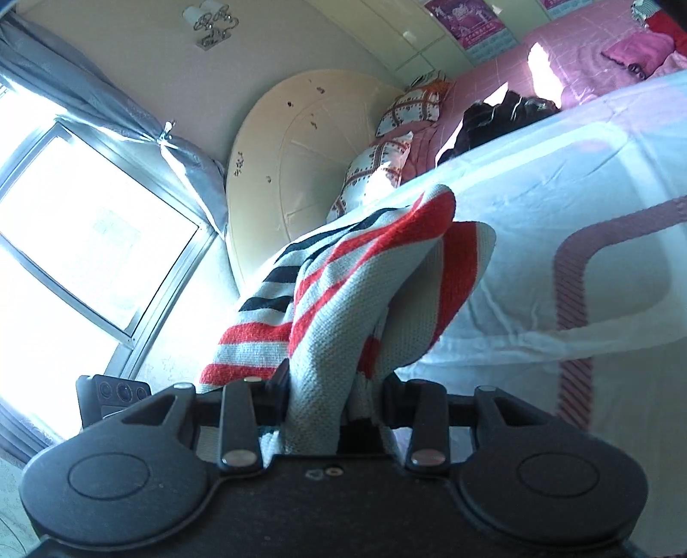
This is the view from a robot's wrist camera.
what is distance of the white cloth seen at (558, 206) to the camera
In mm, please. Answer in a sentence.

The white cloth seen at (558, 206) appears at a camera distance of 217 millimeters.

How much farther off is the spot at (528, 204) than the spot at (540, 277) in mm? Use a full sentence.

The depth of the spot at (528, 204) minus the depth of the spot at (540, 277) comes out to 44 millimeters.

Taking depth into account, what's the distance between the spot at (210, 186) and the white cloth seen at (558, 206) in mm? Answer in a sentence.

Measured in 3D, the distance from the spot at (210, 186) to the white cloth seen at (558, 206) is 1109 millimeters.

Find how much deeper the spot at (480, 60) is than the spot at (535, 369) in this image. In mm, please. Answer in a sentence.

How much farther the spot at (480, 60) is than the spot at (535, 369) from the camera: 1502 millimeters.

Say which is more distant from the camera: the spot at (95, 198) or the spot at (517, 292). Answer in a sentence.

Of the spot at (95, 198) and the spot at (517, 292), the one farther from the camera is the spot at (95, 198).

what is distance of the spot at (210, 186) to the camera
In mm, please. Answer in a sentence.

Seen from the camera, the spot at (210, 186) lies at a depth of 1062 millimeters.

